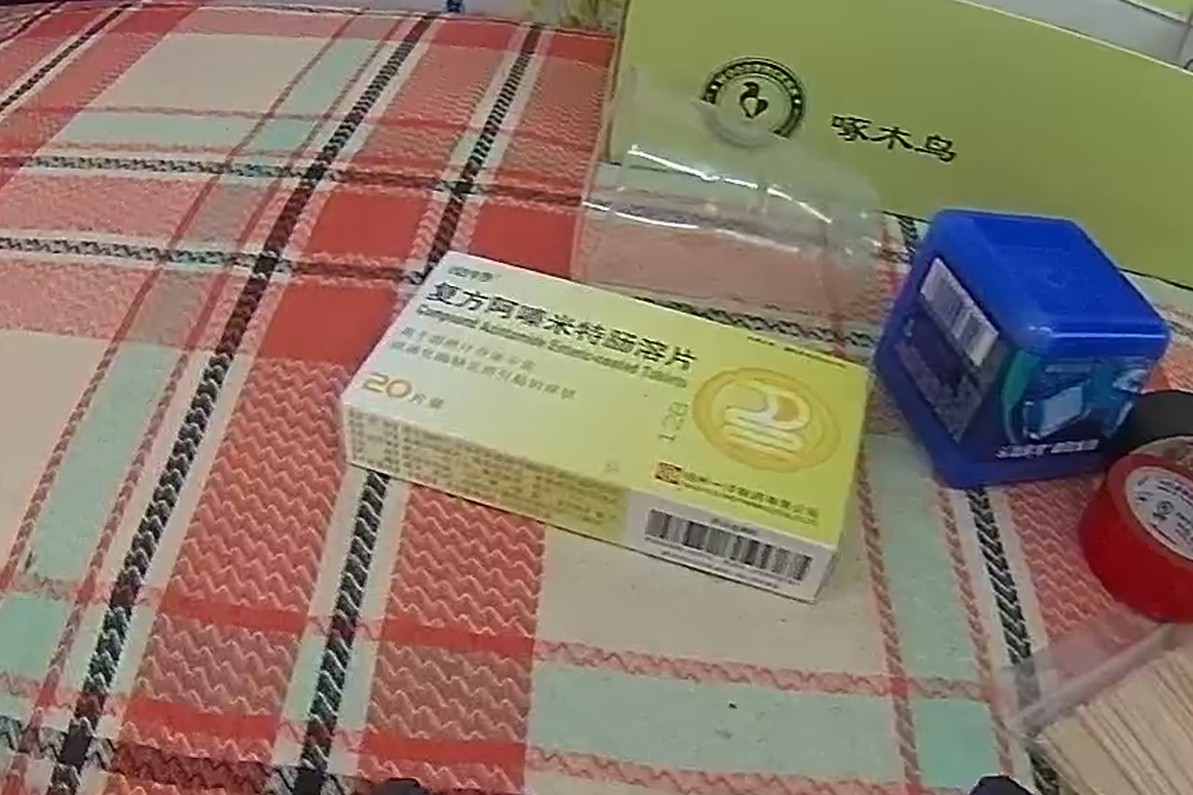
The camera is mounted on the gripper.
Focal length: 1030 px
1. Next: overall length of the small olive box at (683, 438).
117 millimetres
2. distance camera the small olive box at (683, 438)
234 millimetres
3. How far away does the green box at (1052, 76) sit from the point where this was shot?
307 millimetres
